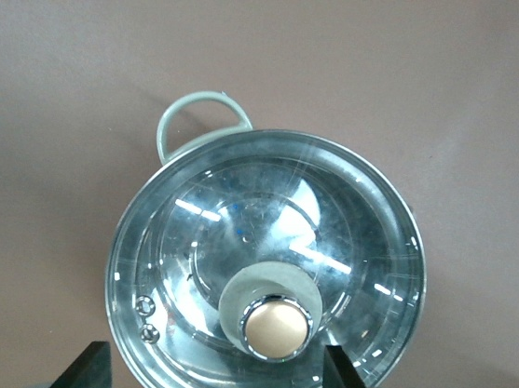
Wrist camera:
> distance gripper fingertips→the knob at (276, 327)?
5.9 cm from the fingertips.
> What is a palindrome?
A palindrome is a word or phrase that reads the same forwards and backwards, such as "level".
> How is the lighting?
Overhead lights cast bright reflections on the shiny surfaces, while the rest of the scene is evenly lit.
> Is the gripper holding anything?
No, the gripper's dark fingers are apart and don't appear to be holding anything.
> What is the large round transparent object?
A glass pot lid
